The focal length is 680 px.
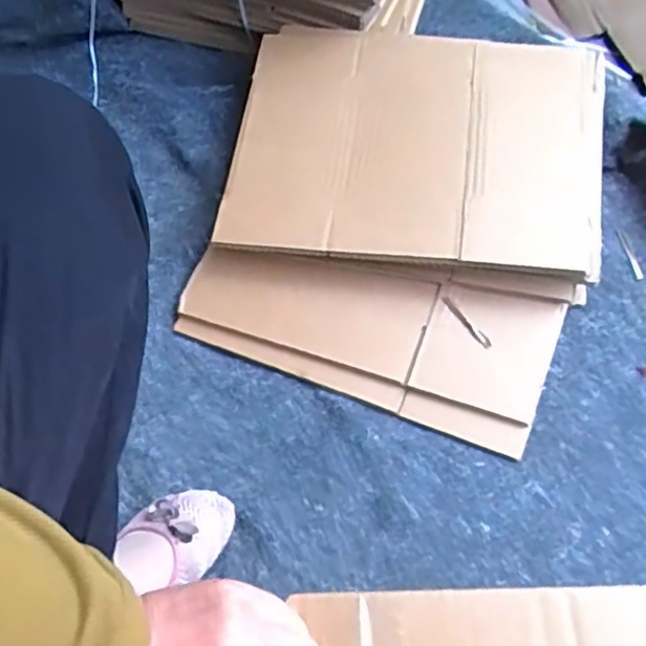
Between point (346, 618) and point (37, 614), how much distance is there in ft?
0.560

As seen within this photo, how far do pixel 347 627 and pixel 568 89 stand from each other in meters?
0.622

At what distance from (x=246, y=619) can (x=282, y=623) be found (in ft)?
0.065

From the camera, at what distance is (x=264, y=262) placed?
734 millimetres

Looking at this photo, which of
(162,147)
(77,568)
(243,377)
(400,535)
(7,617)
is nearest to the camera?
(7,617)

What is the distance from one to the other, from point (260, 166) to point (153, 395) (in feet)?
0.908

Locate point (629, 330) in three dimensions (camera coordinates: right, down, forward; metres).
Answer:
(0.319, 0.008, 0.710)

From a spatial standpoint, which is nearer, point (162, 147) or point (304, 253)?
point (304, 253)

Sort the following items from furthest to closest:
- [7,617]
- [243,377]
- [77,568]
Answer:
[243,377] > [77,568] > [7,617]

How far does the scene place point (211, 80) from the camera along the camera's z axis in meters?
0.906

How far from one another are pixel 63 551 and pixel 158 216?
1.864ft

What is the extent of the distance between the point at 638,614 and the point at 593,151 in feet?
1.666

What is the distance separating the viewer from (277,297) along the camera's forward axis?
737 mm

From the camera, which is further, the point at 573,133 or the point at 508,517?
the point at 573,133

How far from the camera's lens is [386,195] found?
0.734 metres

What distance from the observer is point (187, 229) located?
80.9cm

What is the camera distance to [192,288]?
2.424 feet

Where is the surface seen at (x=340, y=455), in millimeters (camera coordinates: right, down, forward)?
(17, 130, 669)

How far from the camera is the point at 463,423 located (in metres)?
0.670

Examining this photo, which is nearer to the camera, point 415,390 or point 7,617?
point 7,617

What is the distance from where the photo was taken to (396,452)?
664mm

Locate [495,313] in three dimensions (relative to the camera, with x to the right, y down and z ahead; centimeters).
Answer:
(17.9, -1.0, 70.7)

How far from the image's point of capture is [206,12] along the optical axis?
2.935 ft
